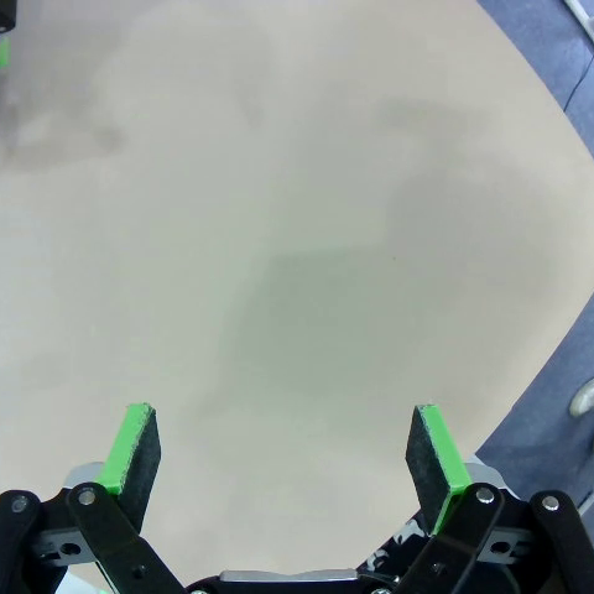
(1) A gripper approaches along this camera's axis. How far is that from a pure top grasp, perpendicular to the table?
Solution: 17°
